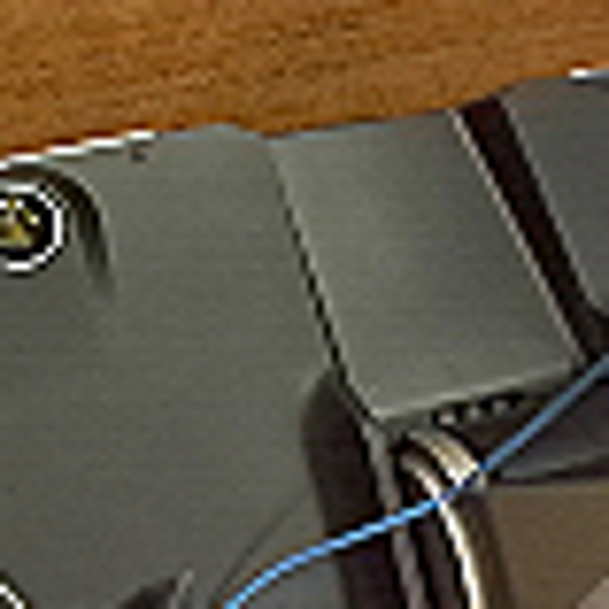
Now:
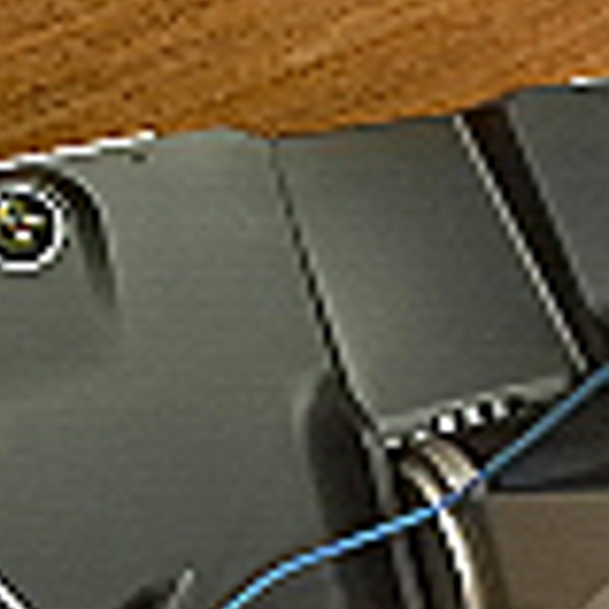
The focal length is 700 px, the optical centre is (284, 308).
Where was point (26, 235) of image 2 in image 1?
moved
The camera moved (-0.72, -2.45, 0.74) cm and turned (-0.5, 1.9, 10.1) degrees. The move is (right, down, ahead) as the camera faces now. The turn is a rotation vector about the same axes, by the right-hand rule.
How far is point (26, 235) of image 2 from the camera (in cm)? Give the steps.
In image 1: it moved, so can't triangulate
Depth ≈ 43.6 cm
